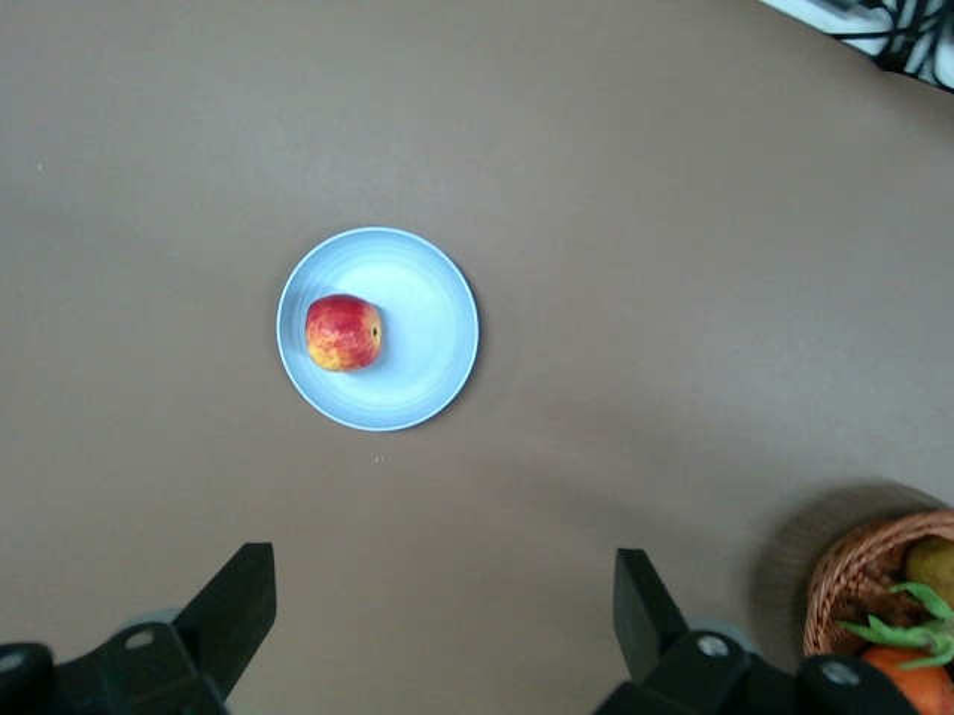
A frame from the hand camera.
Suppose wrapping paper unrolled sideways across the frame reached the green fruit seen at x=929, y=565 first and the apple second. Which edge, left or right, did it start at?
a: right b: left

a

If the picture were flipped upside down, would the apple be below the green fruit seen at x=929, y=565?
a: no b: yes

b

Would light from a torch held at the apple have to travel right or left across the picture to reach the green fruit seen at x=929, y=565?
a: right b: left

a

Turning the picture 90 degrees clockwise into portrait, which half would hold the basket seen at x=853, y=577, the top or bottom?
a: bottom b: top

a

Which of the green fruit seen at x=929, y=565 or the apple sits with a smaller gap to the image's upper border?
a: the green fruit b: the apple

b

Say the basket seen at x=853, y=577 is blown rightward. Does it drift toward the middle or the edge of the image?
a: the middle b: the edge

b

